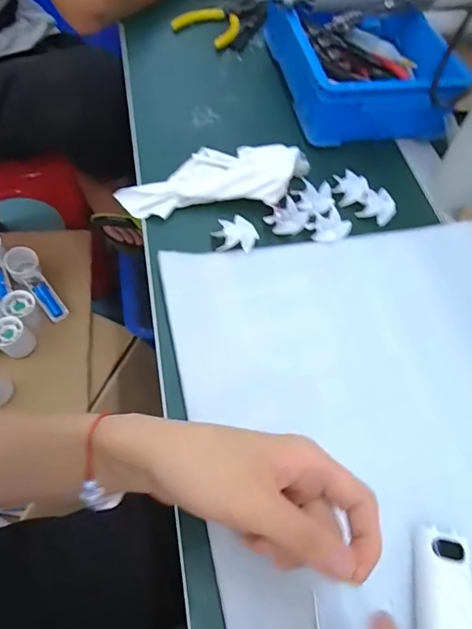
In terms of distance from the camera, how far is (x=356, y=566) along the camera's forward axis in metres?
0.206

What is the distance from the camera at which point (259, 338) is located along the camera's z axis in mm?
390

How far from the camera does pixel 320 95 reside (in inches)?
18.90

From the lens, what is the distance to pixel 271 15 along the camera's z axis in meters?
0.633

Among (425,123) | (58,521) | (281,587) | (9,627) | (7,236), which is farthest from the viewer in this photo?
(7,236)

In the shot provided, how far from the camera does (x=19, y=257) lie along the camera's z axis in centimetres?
87.1

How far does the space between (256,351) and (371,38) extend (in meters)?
0.446

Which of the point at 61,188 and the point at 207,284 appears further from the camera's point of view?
the point at 61,188

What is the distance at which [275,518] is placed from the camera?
20.6 centimetres

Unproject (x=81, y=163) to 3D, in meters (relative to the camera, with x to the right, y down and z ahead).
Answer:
(-0.258, -0.248, 0.765)

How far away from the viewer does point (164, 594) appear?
0.426m

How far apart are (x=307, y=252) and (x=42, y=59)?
488 mm

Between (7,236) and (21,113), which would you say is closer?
(21,113)

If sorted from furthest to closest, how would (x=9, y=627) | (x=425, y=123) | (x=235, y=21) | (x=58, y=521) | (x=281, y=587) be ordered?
(x=235, y=21), (x=425, y=123), (x=58, y=521), (x=9, y=627), (x=281, y=587)

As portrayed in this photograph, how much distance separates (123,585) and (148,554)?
3.5 centimetres

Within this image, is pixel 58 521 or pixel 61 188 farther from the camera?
pixel 61 188

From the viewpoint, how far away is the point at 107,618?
41.0cm

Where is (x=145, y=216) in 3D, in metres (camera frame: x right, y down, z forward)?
(-0.086, -0.091, 0.432)

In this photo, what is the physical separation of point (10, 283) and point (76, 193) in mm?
240

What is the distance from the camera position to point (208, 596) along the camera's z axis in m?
0.261

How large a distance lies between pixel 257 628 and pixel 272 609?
13mm

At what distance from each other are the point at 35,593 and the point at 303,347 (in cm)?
33.9

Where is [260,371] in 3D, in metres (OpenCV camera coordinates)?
(0.021, 0.050, 0.387)
